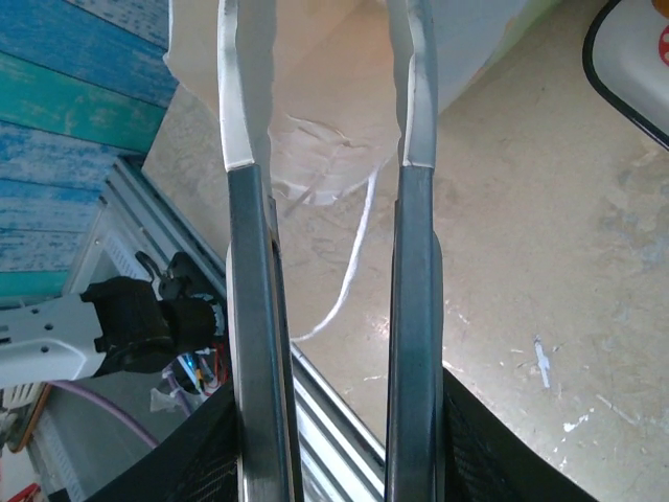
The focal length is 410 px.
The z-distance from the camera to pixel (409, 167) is 3.4 inches.
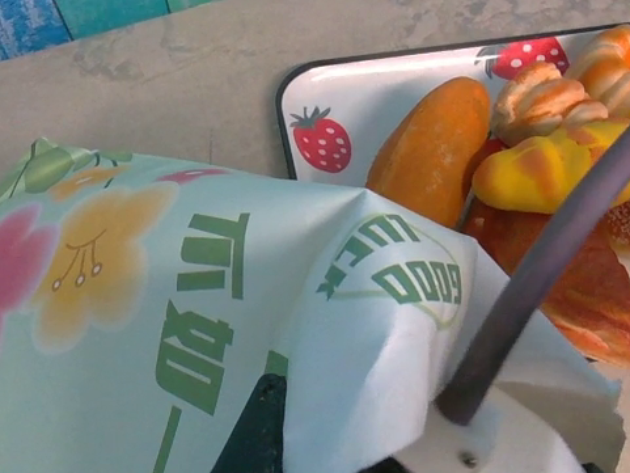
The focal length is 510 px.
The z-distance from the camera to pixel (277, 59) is 17.3 inches.
